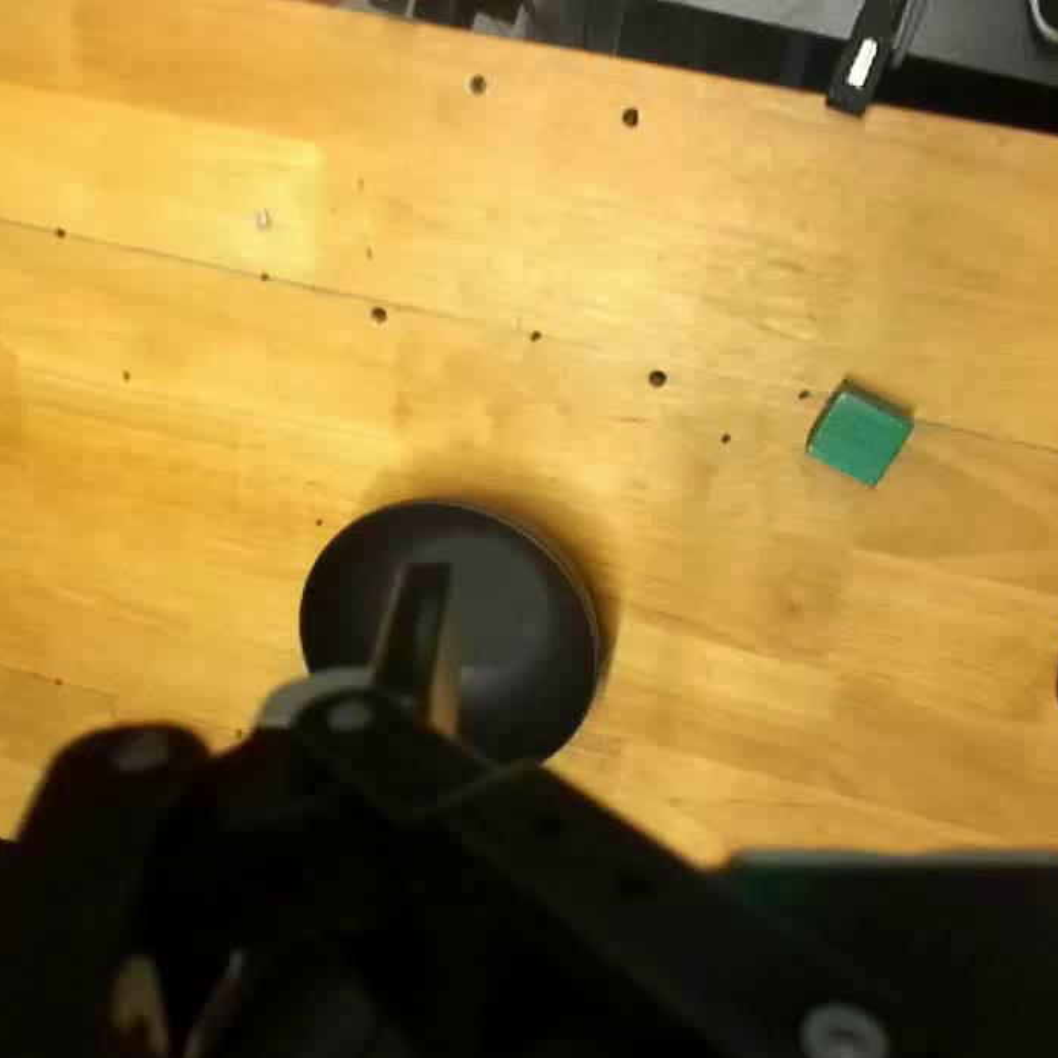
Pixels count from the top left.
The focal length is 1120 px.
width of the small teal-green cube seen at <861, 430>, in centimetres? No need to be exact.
4
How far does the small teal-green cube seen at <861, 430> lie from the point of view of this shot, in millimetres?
557
